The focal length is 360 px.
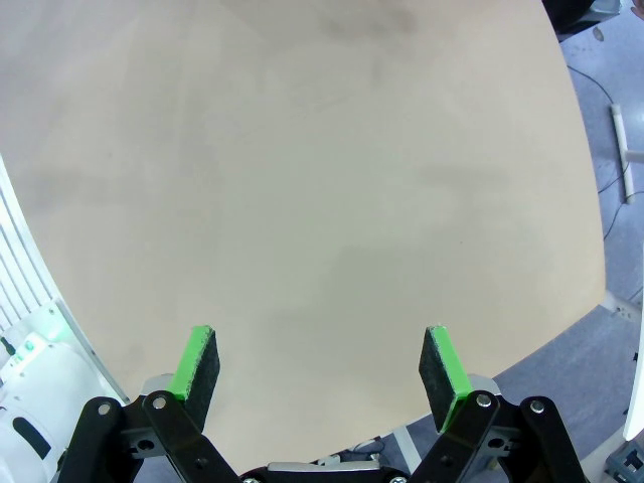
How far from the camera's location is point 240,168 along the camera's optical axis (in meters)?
0.296

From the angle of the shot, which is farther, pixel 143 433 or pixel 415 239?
pixel 415 239

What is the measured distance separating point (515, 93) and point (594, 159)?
1461 mm

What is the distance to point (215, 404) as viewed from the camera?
1.145 feet

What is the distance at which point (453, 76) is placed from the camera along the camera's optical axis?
30.1 cm

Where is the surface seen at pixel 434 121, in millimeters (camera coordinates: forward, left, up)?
(309, -101, 118)

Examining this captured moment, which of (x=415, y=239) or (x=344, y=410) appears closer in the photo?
(x=415, y=239)

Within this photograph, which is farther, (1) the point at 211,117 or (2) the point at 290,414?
(2) the point at 290,414

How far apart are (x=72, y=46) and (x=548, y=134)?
0.491m

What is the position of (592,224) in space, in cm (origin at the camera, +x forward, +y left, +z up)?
(36.6, -33.4, 3.0)

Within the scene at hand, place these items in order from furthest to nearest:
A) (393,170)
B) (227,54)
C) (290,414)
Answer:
(290,414), (393,170), (227,54)

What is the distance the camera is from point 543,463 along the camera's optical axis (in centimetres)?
6.6

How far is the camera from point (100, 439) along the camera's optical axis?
0.068 metres

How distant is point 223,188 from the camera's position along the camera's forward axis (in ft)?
0.979

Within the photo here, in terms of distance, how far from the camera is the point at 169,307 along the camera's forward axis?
31.6 centimetres

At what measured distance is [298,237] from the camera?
318mm

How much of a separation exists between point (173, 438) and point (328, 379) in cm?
30.2

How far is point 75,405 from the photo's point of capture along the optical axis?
14.81 inches

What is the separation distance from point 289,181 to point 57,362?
42.6cm

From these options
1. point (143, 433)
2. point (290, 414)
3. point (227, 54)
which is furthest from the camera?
point (290, 414)

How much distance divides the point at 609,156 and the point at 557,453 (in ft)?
6.141

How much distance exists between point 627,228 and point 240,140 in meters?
2.009

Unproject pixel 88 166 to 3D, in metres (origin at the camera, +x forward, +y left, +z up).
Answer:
(0.274, 0.213, 0.075)
